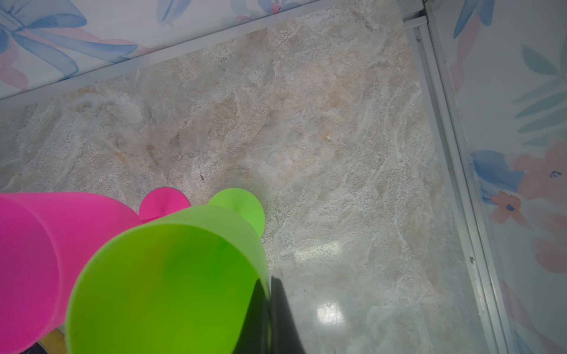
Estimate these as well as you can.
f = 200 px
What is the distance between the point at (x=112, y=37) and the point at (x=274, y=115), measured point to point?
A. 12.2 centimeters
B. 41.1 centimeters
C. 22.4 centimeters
C
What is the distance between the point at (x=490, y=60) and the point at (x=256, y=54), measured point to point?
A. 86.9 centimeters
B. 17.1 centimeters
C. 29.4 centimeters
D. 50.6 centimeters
C
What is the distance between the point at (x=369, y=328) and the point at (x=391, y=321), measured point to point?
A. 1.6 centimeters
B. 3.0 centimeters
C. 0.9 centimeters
B
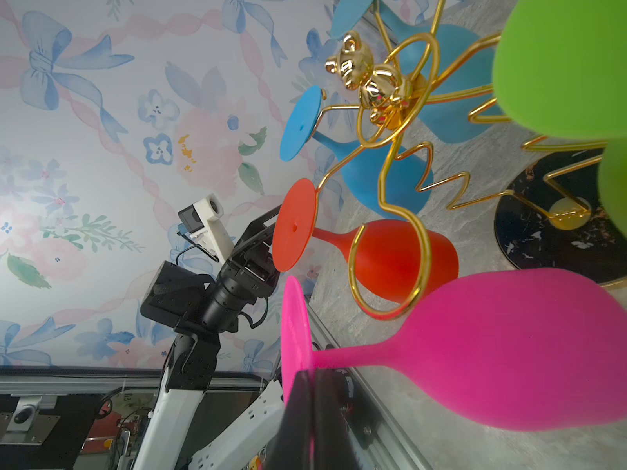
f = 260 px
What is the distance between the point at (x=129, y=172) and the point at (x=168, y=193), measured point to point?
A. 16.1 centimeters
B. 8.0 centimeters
B
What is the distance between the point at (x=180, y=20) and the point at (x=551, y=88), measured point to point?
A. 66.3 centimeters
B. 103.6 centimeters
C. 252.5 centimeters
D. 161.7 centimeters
A
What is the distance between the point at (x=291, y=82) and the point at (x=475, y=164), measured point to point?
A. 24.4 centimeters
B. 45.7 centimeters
B
